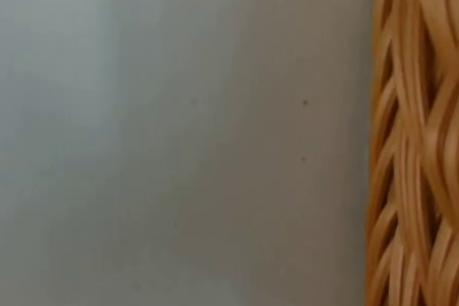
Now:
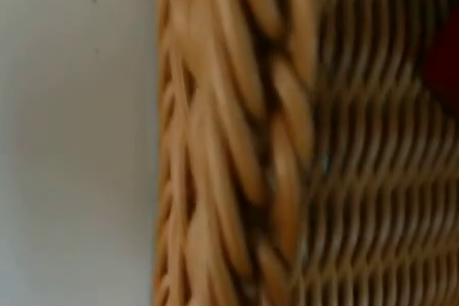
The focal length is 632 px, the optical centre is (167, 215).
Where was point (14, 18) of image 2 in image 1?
[210, 132]
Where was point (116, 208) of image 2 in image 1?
out of view
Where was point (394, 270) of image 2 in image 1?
out of view
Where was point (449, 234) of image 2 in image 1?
out of view
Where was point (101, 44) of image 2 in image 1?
[303, 152]
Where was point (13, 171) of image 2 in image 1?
[200, 305]
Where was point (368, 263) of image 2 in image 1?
out of view
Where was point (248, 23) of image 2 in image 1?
moved
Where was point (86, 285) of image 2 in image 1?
out of view
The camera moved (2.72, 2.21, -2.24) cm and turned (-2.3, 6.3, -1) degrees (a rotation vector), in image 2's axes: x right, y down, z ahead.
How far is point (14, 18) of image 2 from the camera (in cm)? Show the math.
In image 1: (210, 132)
Lens distortion: small
With the camera's turn undone = (210, 132) rotated by (2.3, -6.3, 1) degrees = (142, 106)
Disparity in x = 142 - 14 = 128 px
Pixels from centre = 142 - 167 = -25 px
Depth = (focal length · move right - pixels from centre · move ahead) / disparity = (632 · 2.72 - (-25) · (-2.24)) / 128 = (1719.04 - 56) / 128 = 1663.04 / 128 = 13.0 cm
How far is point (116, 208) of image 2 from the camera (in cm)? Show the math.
In image 1: out of view, so can't triangulate
Depth by eye ≈ 15.7 cm
